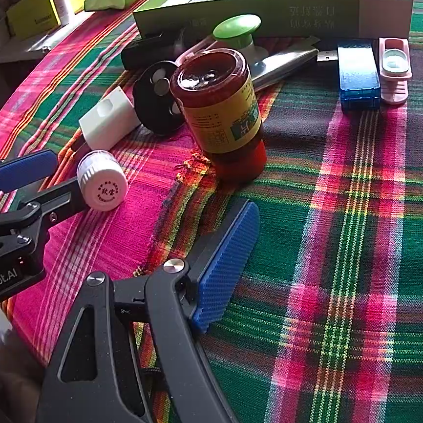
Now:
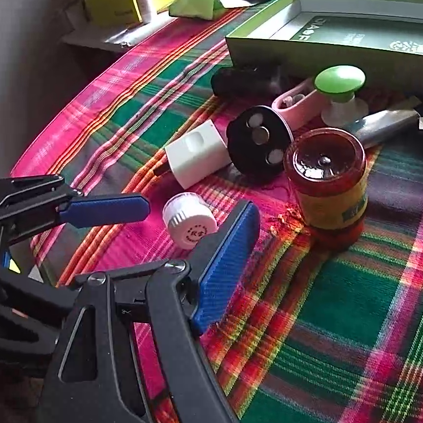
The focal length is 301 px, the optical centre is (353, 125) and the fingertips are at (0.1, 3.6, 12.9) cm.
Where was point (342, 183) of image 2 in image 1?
[223, 89]
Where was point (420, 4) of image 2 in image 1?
out of view
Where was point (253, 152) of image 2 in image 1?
[157, 106]
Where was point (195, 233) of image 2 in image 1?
[106, 191]
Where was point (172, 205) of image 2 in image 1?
[83, 164]
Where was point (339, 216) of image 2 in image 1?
[228, 131]
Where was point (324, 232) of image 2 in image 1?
[220, 158]
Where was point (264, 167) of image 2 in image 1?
[168, 120]
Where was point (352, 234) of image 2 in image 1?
[252, 161]
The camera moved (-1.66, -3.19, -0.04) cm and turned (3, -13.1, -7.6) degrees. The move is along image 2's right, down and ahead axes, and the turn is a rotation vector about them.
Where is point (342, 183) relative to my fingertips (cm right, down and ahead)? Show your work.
Match in image 1: (223, 89)
Lens distortion: noticeable, but triangulation still works here
With the camera's turn undone = (223, 89) rotated by (-3, 13.1, 7.6) degrees = (303, 95)
Shift in y = 95 - 183 = -88 px
Pixels from centre = 95 - 125 = -30 px
Depth = (focal length * move down - pixels from centre * move ahead) / shift = (301 * (-3.19) - (-30) * (-0.04)) / (-88) = (-960.19 - 1.2) / (-88) = -961.39 / (-88) = 10.9 cm
Right of the camera = (x - centre x) * depth / focal length = (342 - 353) * 10.9 / 301 = -0.4 cm
Down from the camera = (y - centre y) * depth / focal length = (183 - 125) * 10.9 / 301 = 2.1 cm
Offset = (right, down, depth) - fingertips = (-0.4, 2.1, 10.9) - (0.1, 3.6, 12.9) = (-0.5, -1.5, -2.0) cm
Between the fingers? no
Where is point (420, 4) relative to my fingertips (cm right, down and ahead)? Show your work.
Match in image 1: out of view, so can't triangulate
Estimated depth: about 31.3 cm
Right of the camera: about 7.5 cm
Down from the camera: about -13.6 cm
Offset = (right, down, depth) - fingertips = (7.5, -13.6, 31.3) - (0.1, 3.6, 12.9) = (7.4, -17.2, 18.4) cm
Between the fingers? no
